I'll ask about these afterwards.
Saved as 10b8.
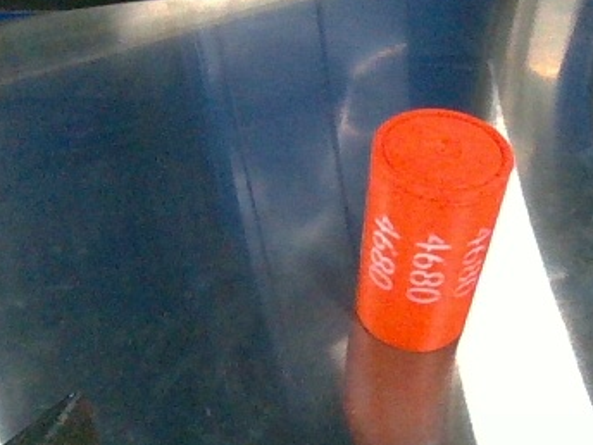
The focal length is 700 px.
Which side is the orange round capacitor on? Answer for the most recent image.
right
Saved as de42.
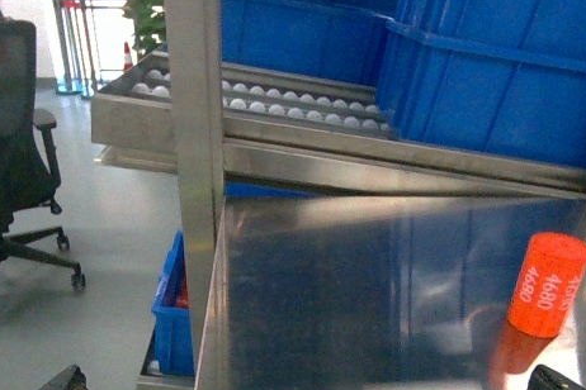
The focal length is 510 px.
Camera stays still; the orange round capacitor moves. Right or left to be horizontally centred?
left
